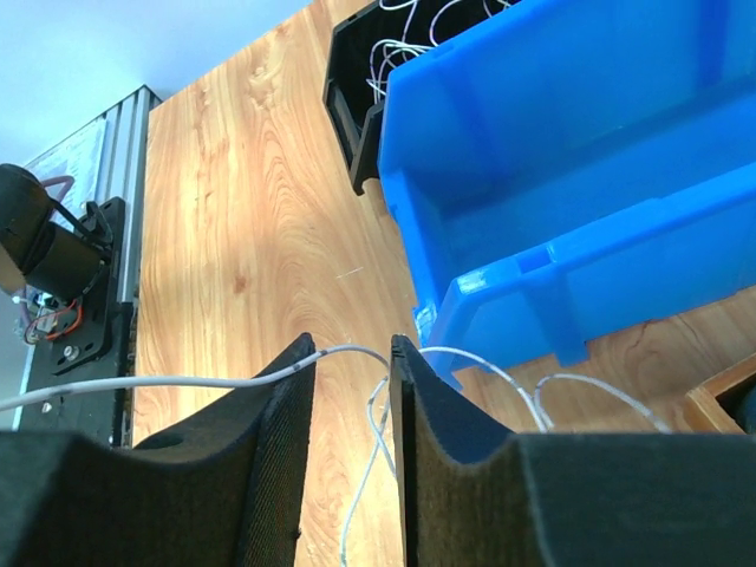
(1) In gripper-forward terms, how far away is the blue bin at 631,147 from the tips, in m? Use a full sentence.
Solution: For the fingertips to be even with the blue bin at 631,147, the arm must advance 0.187 m.
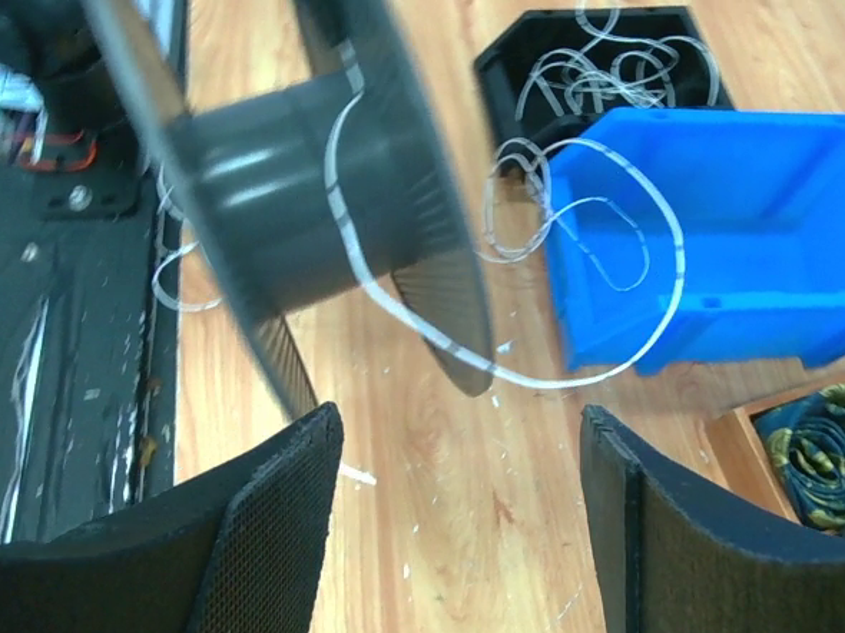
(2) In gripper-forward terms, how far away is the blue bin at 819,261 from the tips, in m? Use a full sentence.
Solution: For the fingertips to be even with the blue bin at 819,261, the arm must advance 0.286 m.
